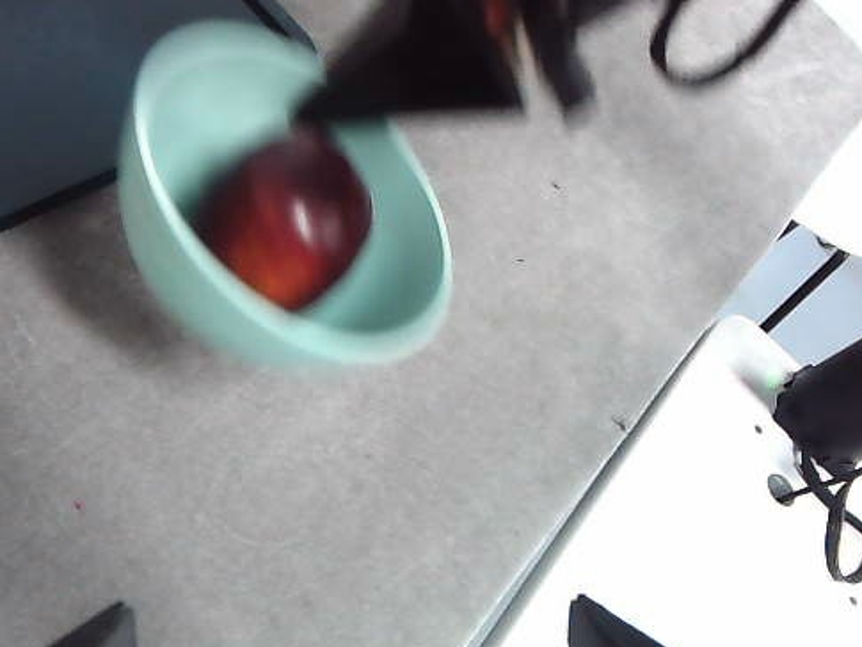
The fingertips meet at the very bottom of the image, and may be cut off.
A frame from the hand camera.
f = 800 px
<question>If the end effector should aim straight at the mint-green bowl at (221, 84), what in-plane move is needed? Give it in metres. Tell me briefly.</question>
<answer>Just 0.050 metres to the left and 0.085 metres up.</answer>
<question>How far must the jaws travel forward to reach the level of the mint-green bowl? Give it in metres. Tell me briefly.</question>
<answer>0.219 metres more.</answer>
